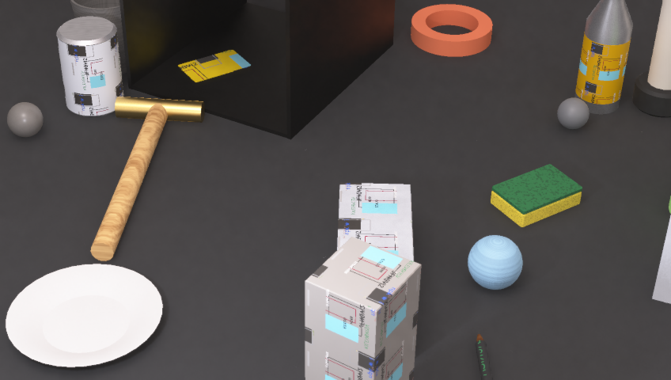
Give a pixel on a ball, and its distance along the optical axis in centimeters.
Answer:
(24, 119), 142.5 centimeters

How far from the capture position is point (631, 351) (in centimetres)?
115.2

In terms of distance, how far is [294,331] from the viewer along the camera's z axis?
1170 millimetres

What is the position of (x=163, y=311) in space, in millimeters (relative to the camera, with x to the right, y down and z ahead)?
(-176, 124, 1191)

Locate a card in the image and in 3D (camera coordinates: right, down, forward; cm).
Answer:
(214, 66), at (-16.6, -16.9, 159.3)

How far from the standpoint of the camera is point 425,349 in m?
1.151

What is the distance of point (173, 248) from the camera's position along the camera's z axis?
1.275 meters

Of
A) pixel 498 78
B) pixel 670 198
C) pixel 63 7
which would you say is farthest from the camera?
pixel 63 7

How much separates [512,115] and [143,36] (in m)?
0.495

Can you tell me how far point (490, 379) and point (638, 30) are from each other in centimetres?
79.0

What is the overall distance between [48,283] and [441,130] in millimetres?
539

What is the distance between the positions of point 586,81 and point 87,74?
63.3cm

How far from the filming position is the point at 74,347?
3.744 feet

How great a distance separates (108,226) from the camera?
1.265 m

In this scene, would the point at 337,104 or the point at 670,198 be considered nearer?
the point at 670,198

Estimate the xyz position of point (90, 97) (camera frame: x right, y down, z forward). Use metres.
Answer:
(-0.309, -0.116, 1.472)

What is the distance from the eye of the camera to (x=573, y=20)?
173.2 cm

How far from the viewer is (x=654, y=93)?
4.904 ft

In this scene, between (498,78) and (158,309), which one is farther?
(498,78)
